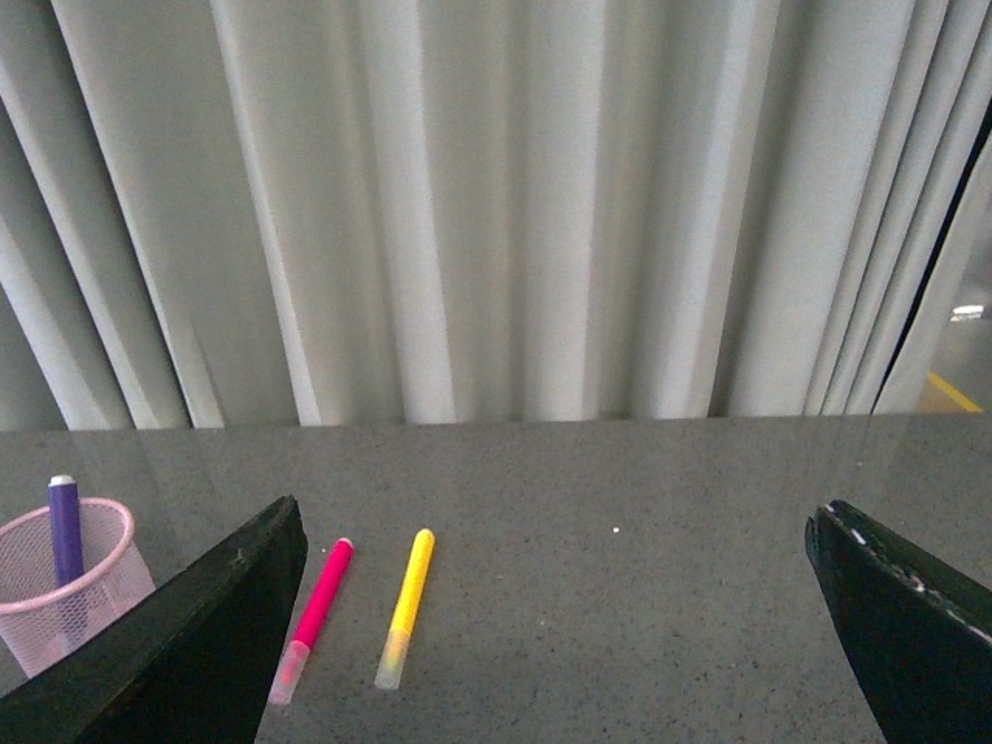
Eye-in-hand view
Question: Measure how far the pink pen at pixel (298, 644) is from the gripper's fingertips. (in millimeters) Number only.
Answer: 366

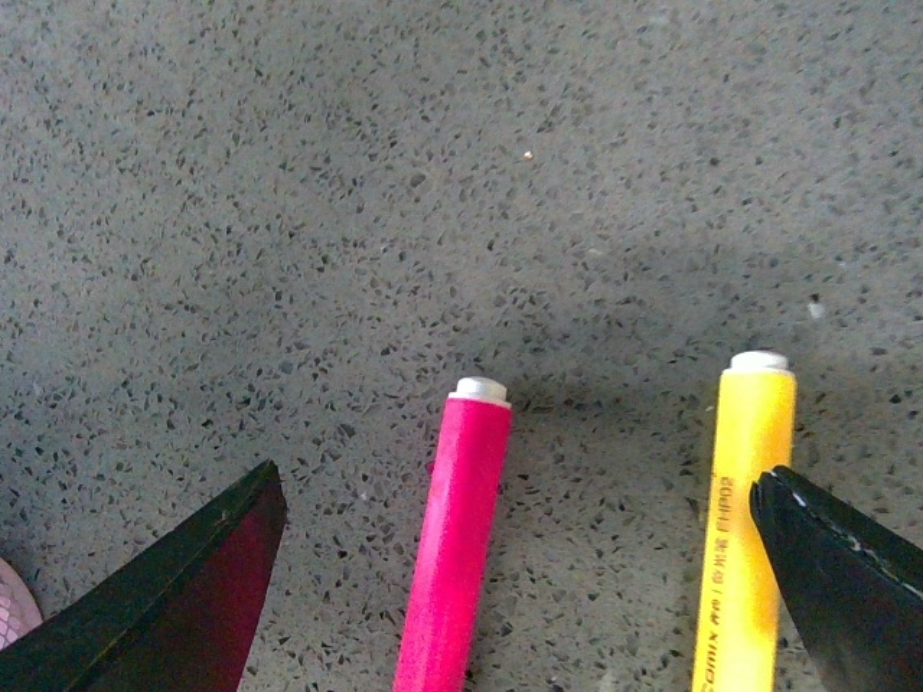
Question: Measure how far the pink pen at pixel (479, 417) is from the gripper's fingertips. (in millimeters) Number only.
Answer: 26

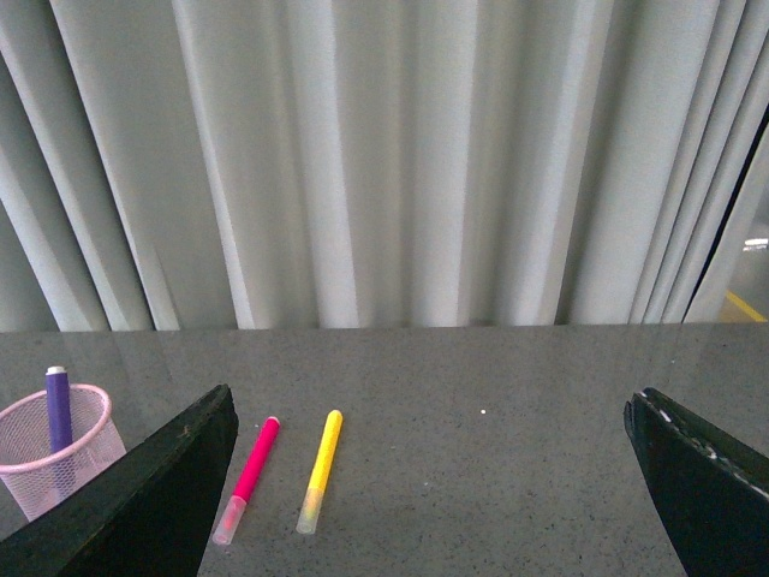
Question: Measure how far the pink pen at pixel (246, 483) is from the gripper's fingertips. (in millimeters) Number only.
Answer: 371

